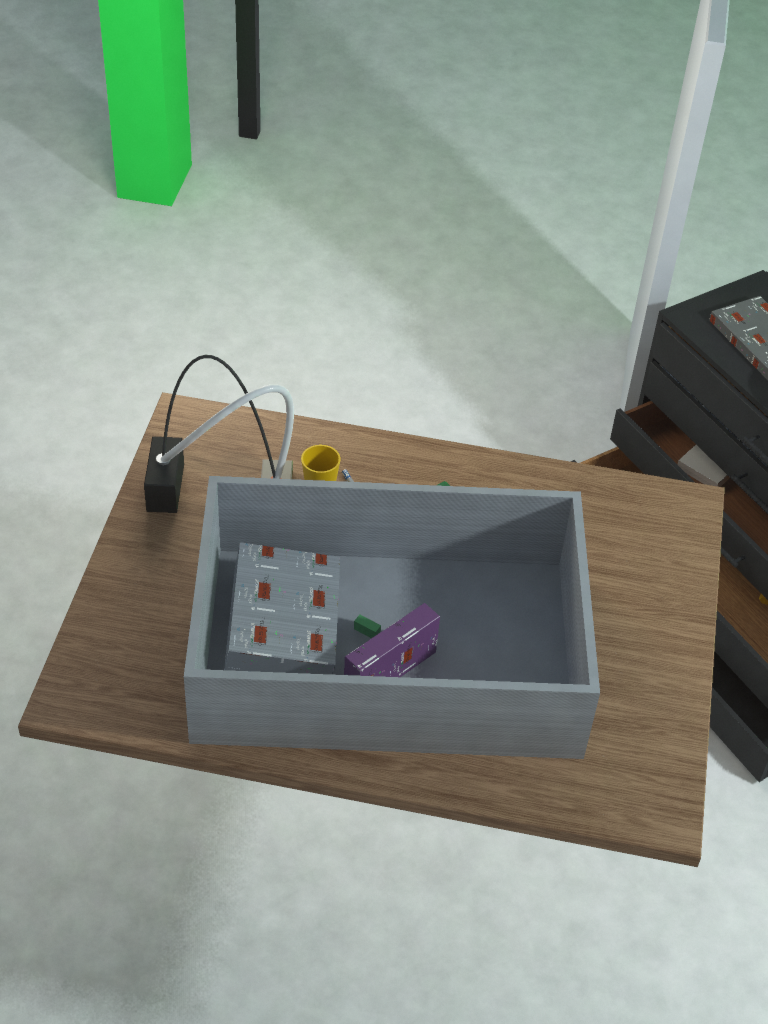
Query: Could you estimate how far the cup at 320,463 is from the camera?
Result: Approx. 270 centimetres
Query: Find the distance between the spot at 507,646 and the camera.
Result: Approx. 251 centimetres
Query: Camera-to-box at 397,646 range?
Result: Approx. 238 centimetres
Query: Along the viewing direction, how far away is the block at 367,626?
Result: Approx. 249 centimetres
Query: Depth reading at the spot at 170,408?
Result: Approx. 260 centimetres
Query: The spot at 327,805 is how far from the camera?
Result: Approx. 313 centimetres
